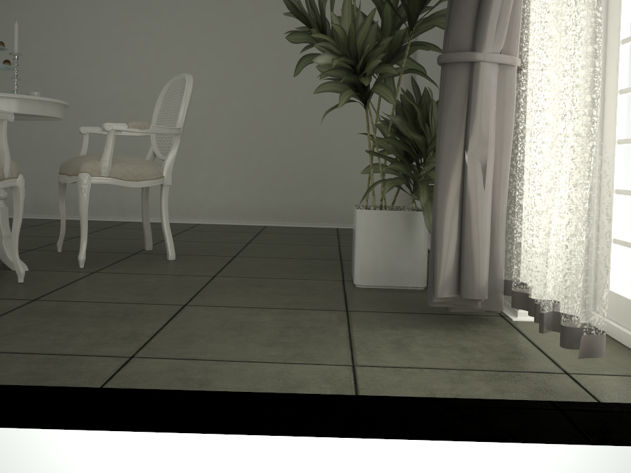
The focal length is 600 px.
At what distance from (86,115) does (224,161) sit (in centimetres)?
128

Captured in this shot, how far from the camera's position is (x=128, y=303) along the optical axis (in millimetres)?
2309

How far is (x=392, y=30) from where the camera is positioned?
9.78 ft

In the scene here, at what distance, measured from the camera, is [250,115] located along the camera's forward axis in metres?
5.14

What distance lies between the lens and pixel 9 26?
510 cm

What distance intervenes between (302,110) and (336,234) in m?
1.17

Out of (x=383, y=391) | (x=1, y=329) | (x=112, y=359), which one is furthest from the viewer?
(x=1, y=329)

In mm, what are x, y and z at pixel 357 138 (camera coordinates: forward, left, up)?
(5147, -365, 855)

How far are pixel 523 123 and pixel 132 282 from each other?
1774 mm

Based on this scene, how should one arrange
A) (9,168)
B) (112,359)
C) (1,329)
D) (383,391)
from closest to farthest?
1. (383,391)
2. (112,359)
3. (1,329)
4. (9,168)

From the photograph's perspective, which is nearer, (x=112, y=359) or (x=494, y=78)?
(x=112, y=359)

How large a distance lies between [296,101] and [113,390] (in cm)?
377

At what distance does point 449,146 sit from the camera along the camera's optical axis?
2.01 m

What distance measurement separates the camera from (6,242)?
2.91 metres

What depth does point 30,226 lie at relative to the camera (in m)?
4.71

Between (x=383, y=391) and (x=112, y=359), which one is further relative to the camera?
(x=112, y=359)

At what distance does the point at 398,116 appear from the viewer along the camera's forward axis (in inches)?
103

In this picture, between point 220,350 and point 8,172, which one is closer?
point 220,350

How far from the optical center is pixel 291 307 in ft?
7.62

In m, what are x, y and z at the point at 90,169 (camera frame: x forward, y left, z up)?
(2.96, 1.13, 0.33)

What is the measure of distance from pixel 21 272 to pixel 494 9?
2.17m

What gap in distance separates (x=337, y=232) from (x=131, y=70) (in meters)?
2.29

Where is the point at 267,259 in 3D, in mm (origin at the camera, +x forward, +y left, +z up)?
(3448, 275, -128)
